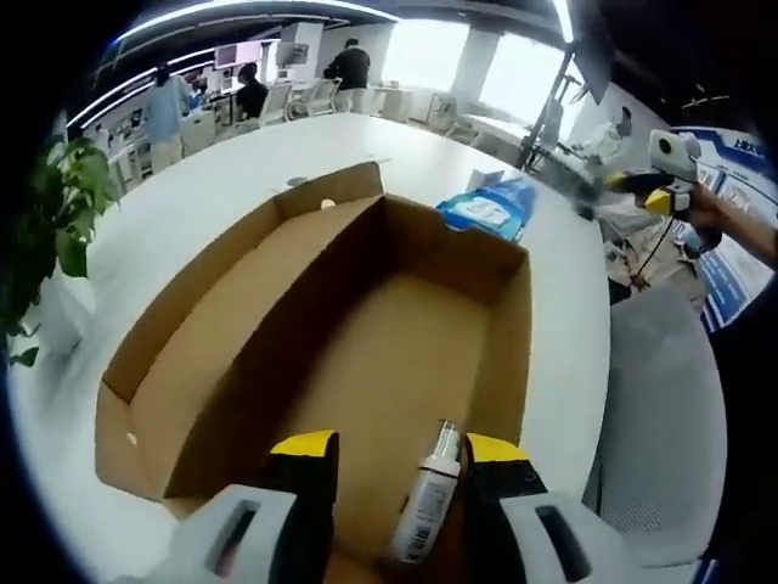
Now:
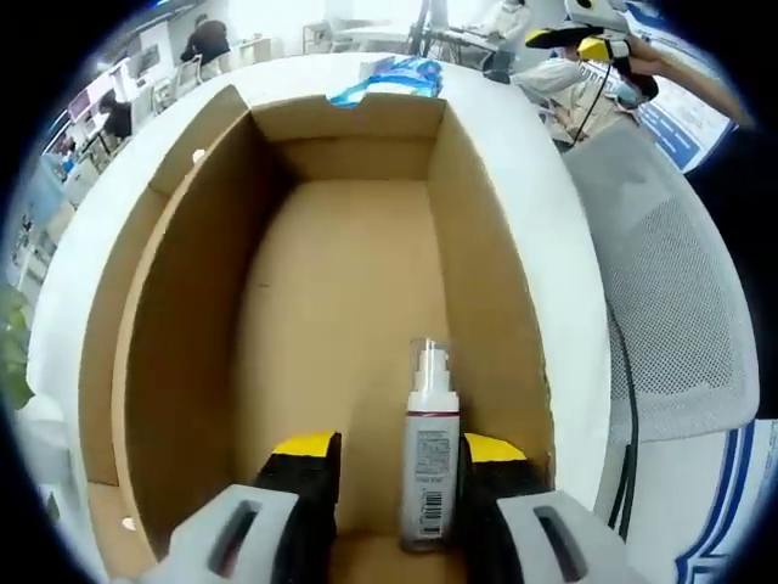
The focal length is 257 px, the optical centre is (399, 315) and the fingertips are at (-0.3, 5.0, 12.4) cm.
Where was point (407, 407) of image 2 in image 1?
[422, 464]
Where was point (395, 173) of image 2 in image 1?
[471, 292]
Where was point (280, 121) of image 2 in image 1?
[402, 215]
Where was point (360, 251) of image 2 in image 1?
[426, 345]
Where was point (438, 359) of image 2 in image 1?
[453, 437]
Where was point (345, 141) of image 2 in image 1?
[444, 253]
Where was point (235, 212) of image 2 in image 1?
[348, 275]
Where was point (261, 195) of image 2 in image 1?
[367, 266]
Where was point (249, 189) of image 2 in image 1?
[362, 259]
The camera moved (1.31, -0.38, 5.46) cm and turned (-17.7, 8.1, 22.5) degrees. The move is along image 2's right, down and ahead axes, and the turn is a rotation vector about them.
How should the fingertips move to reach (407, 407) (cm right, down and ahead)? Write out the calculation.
Match in image 1: (422, 464)
Lens distortion: too large to triangulate
Estimated depth ≈ 11.1 cm
Right of the camera ≈ 0.3 cm
Down from the camera ≈ 4.2 cm
Offset = (right, down, depth) − fingertips = (0.3, 4.2, 11.1) − (-0.3, 5.0, 12.4) = (0.6, -0.8, -1.3) cm
Between the fingers? yes
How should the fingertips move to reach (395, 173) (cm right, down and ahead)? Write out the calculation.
Match in image 1: (471, 292)
Lens distortion: too large to triangulate
Estimated depth ≈ 20.5 cm
Right of the camera ≈ -0.4 cm
Down from the camera ≈ -12.7 cm
Offset = (right, down, depth) − fingertips = (-0.4, -12.7, 20.5) − (-0.3, 5.0, 12.4) = (-0.1, -17.7, 8.1) cm
Between the fingers? no
